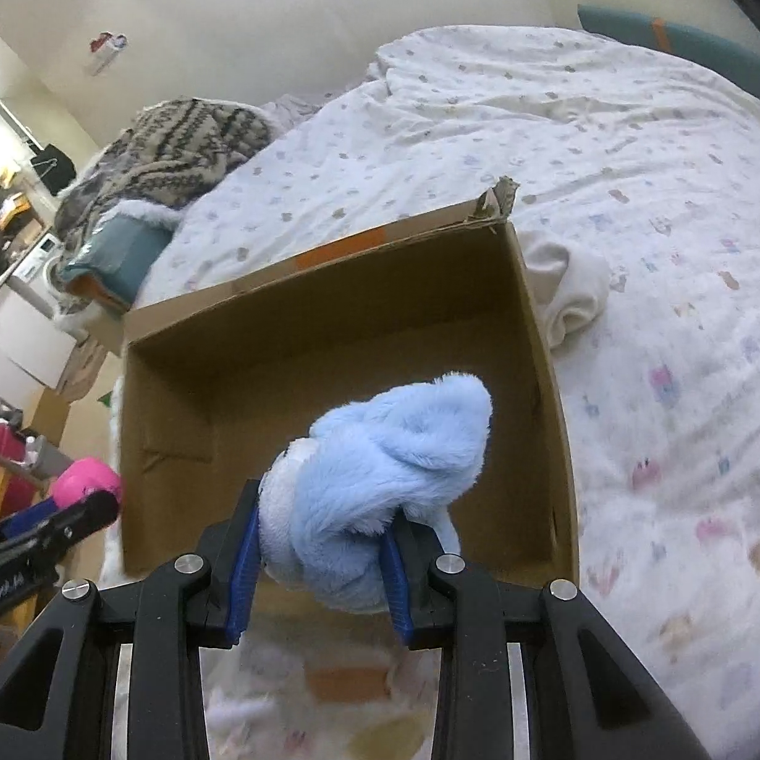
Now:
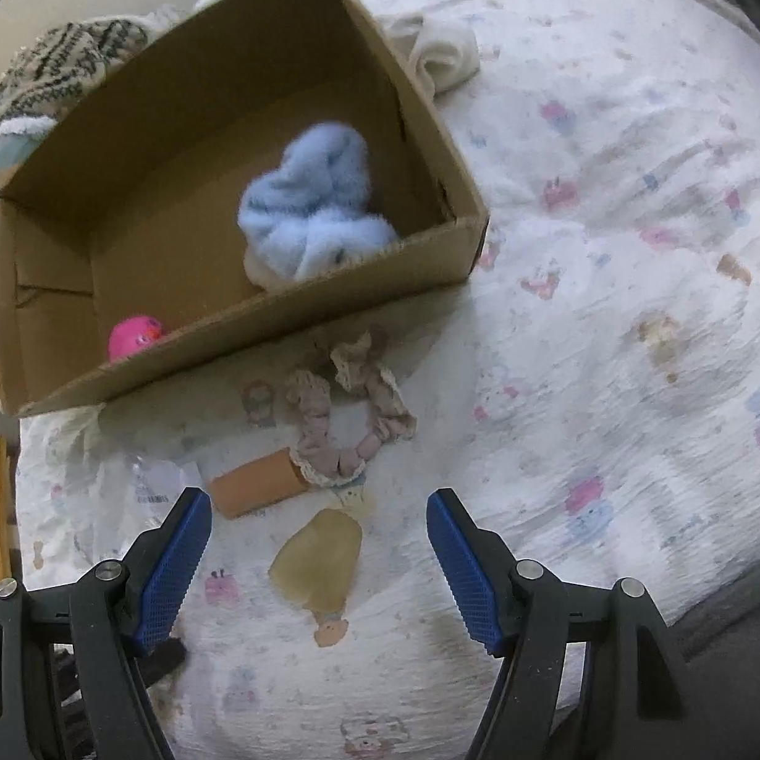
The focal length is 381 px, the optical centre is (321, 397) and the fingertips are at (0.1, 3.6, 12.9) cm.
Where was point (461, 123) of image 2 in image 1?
[581, 382]
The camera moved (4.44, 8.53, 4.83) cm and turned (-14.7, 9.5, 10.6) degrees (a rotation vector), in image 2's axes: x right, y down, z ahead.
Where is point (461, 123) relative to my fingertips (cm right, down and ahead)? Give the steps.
In image 1: (581, 382)
Lens distortion: too large to triangulate
Depth by eye ≈ 20.0 cm
Right of the camera ≈ 9.7 cm
Down from the camera ≈ -19.0 cm
From the fingertips = (right, down, depth) - fingertips = (9.7, -19.0, 20.0) - (0.1, 3.6, 12.9) = (9.6, -22.6, 7.1) cm
Between the fingers? no
